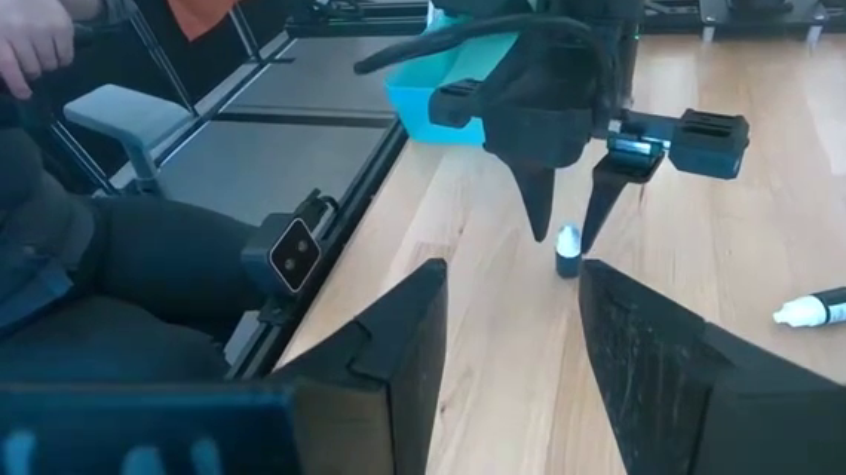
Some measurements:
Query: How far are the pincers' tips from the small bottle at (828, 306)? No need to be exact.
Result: 27 centimetres.
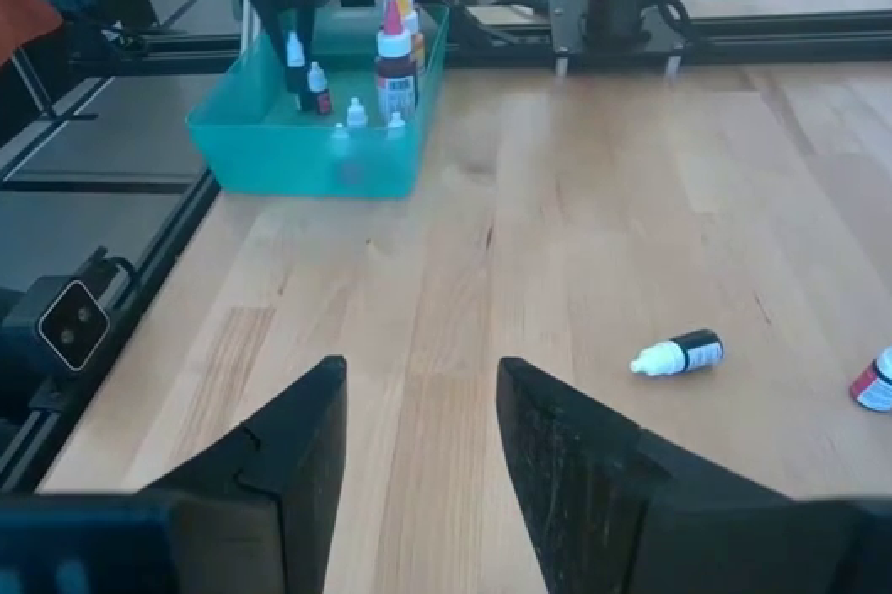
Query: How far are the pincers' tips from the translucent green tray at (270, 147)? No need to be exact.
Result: 36 centimetres.
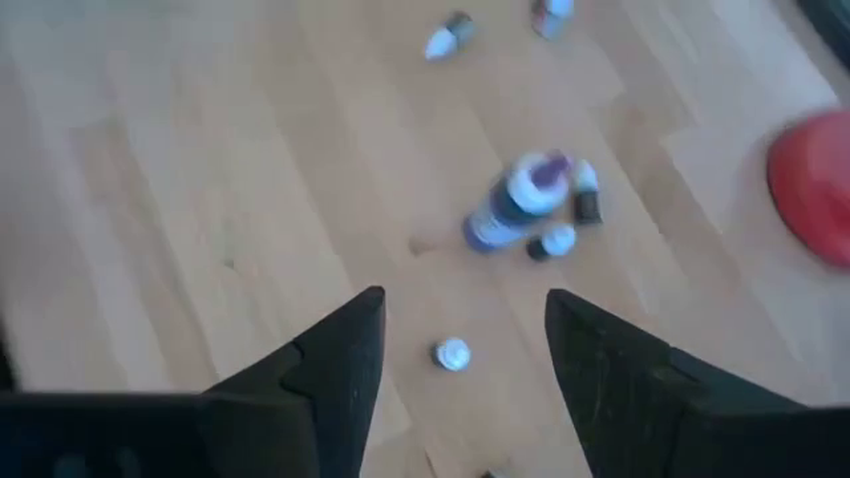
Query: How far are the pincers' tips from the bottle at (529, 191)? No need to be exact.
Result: 13 centimetres.
